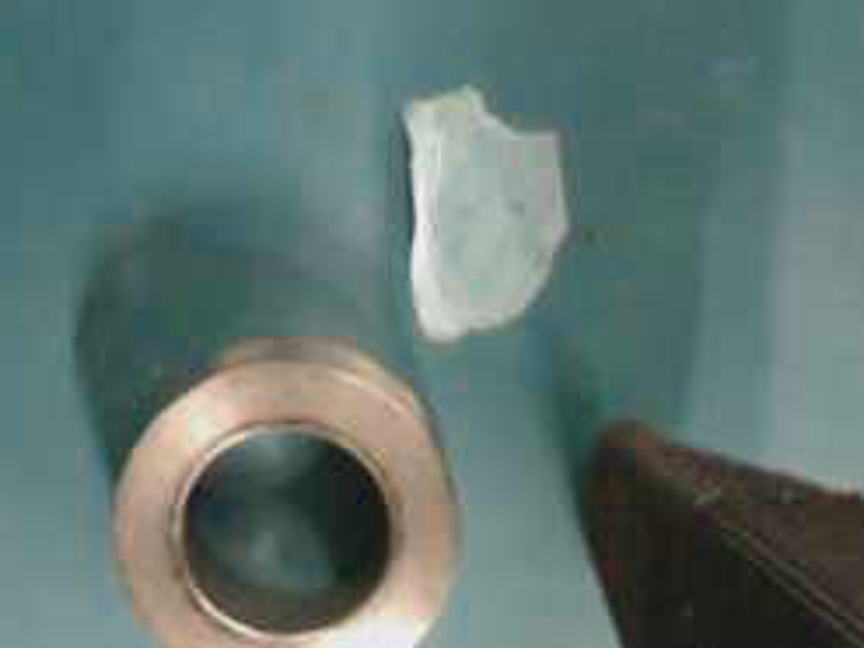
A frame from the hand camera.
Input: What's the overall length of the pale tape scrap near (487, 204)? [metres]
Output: 0.018 metres, roughly.
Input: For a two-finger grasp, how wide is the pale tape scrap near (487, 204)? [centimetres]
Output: Around 1.2 centimetres across.
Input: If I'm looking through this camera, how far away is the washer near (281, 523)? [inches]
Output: The camera is 7.0 inches from the washer near (281, 523).
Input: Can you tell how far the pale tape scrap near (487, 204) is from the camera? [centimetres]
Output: Depth: 17.4 centimetres.
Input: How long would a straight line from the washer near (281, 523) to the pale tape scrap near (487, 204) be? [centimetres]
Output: The distance is about 3.0 centimetres.
